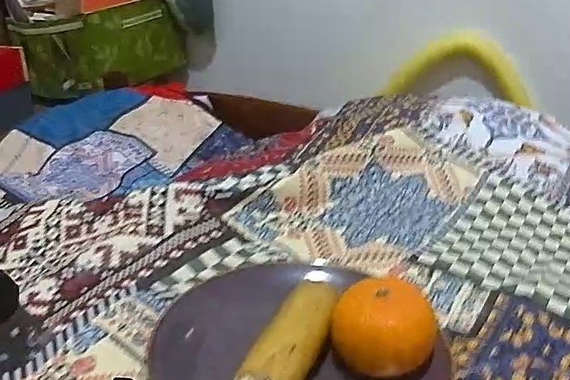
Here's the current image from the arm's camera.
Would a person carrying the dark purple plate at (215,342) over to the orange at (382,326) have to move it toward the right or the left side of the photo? right
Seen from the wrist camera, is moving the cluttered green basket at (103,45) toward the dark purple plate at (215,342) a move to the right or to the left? right
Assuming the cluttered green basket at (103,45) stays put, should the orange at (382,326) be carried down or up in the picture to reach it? up
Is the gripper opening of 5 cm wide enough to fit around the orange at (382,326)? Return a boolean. False
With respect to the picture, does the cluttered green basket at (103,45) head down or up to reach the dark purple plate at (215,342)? down
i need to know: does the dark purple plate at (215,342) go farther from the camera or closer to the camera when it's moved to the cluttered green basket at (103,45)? farther
